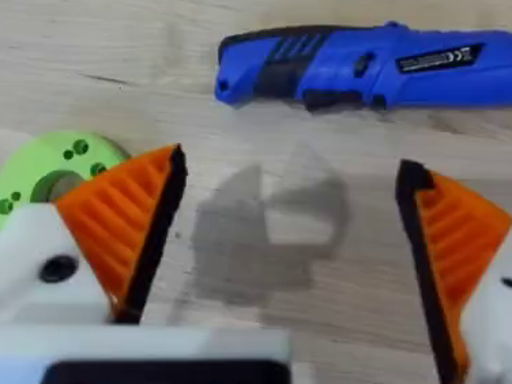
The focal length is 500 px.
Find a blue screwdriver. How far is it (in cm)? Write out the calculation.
Position in the image: (384, 67)
Edge pixels: (402, 24), (404, 106)
Apparent size = sqrt((404 - 402)^2 + (106 - 24)^2) = 82 px
Real size: about 4.8 cm
Distance from the camera = focal length * real size / apparent size = 500 * 4.8 / 82 = 29.3 cm
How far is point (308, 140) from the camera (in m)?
0.323
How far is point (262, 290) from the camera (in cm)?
30.8
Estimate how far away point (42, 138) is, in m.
0.311
